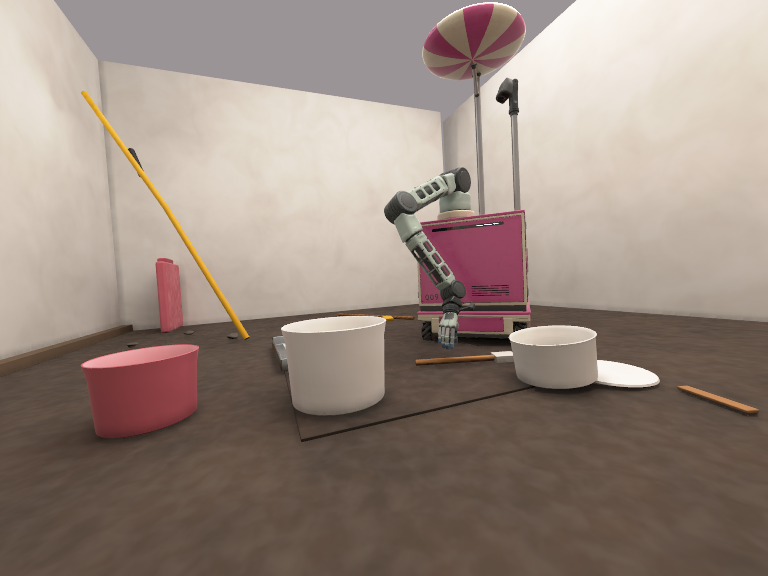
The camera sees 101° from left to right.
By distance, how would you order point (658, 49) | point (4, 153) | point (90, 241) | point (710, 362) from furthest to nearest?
point (90, 241)
point (658, 49)
point (4, 153)
point (710, 362)

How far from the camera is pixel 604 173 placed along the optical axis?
7.817ft

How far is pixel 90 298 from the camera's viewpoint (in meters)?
2.43

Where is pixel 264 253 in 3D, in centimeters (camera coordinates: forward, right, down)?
(334.0, -126.3, -36.5)

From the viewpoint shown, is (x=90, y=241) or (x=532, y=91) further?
(x=532, y=91)

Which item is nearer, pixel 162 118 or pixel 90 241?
pixel 90 241

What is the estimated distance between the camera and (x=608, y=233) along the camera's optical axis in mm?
2384

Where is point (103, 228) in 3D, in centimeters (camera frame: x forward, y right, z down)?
(271.3, -240.8, -51.1)

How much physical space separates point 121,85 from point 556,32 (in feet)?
12.73

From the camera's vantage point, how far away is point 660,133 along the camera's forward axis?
2039 millimetres

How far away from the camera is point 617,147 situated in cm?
228.5

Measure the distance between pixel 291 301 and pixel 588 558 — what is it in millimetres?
3313

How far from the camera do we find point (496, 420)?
2.450ft

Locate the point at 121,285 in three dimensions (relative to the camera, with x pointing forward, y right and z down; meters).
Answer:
(2.903, -2.412, -0.023)

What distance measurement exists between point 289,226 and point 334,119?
134.2 centimetres

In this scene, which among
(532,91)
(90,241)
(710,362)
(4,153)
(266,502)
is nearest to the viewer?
(266,502)

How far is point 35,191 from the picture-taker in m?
1.91

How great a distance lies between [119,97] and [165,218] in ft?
3.71

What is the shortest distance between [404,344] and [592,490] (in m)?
1.14

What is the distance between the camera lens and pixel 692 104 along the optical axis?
1882 mm

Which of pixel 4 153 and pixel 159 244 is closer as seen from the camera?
pixel 4 153

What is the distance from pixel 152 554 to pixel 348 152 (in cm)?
376.2

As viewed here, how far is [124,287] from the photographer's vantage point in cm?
291.1
